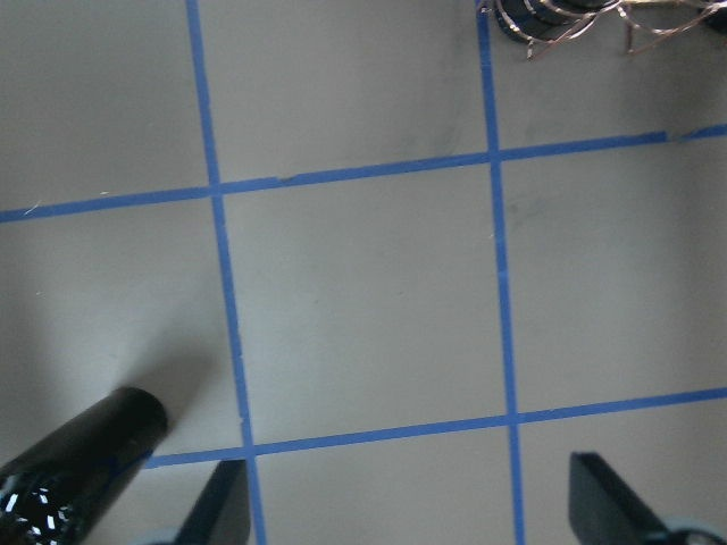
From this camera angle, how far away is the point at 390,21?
443mm

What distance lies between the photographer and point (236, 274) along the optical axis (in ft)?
1.526

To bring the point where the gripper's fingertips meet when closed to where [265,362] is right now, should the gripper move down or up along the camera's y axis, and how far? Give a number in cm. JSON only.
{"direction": "down", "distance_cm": 2.5}

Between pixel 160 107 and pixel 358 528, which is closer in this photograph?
pixel 160 107

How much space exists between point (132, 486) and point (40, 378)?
12.9 cm

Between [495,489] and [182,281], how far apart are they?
348 millimetres

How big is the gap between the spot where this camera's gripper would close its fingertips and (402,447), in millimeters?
345

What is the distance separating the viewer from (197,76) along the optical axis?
1.459 feet

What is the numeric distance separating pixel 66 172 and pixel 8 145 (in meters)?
0.053

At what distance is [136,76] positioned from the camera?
0.443 metres

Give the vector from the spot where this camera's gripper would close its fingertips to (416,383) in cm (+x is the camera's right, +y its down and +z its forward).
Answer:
(3.1, 4.5, 32.1)

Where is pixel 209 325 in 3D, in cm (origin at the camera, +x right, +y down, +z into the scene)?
(-14.4, 5.0, 47.0)

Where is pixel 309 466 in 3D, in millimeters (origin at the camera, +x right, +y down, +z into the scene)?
(-56, 183, 487)

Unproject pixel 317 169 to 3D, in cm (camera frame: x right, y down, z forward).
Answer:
(-4.6, -8.6, 45.7)

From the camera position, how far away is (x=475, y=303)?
1.555 feet

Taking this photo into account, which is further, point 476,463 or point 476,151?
point 476,463

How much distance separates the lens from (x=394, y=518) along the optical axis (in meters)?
0.495

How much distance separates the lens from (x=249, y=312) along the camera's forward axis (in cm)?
46.9

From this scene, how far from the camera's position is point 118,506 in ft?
1.602

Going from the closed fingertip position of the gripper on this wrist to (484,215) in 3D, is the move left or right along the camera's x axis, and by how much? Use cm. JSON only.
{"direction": "right", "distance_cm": 9.0}

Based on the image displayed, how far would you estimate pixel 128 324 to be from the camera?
0.468 m

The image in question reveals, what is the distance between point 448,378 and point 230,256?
22.6 cm

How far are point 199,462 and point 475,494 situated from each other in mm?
260

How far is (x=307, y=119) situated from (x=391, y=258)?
14.0 centimetres
